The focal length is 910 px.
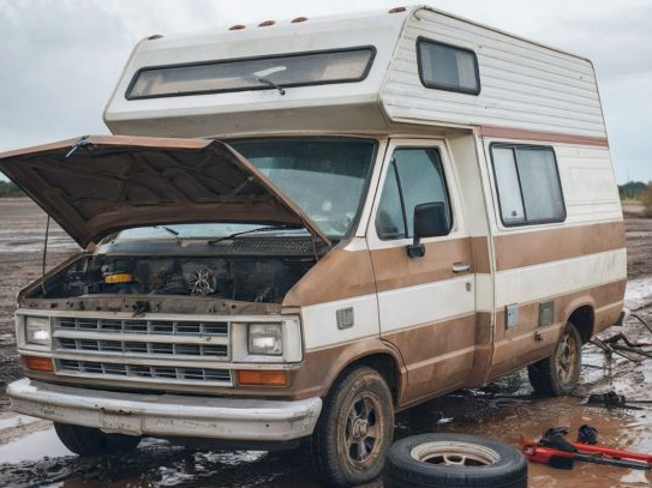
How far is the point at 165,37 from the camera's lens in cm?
730

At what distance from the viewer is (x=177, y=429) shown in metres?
5.25

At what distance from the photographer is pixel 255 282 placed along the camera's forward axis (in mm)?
5658

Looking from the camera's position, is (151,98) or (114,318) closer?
(114,318)

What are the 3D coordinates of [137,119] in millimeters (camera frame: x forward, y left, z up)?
(7024, 1397, 935)

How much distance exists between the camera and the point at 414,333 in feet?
20.0

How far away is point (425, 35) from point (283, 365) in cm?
267

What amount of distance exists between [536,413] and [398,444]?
263 cm

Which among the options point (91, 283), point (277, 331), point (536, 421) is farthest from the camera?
point (536, 421)

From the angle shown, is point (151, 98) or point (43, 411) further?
point (151, 98)

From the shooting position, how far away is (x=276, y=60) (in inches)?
257

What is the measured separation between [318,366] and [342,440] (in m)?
0.56

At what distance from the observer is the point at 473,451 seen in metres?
5.73

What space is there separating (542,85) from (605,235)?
1.77 m

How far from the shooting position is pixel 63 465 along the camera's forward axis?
252 inches

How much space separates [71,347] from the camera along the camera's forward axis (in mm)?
5869

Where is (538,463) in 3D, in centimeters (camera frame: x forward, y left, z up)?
(625, -149, -155)

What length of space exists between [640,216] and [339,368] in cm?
3958

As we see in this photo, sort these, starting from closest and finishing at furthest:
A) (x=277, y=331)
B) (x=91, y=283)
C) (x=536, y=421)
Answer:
(x=277, y=331)
(x=91, y=283)
(x=536, y=421)

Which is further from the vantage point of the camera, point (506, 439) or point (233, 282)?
point (506, 439)

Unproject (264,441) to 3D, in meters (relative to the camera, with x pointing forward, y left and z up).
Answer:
(5.17, 0.34, -1.11)

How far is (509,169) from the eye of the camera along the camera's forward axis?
23.9 ft

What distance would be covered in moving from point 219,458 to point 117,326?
1451 mm
